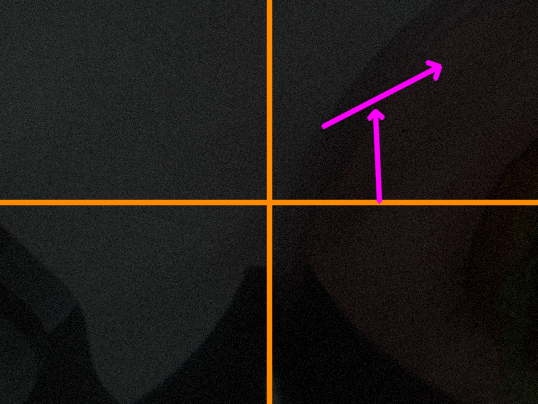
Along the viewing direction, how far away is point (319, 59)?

Estimated at 18.5 cm.

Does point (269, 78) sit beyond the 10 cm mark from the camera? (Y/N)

Y

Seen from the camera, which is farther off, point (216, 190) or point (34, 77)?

Point (216, 190) sits farther back.

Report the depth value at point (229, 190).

I'd say 18.6 cm.

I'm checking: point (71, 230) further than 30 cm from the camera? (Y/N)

N

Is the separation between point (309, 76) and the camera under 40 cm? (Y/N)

Y

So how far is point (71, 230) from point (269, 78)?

Just about 8.6 cm.

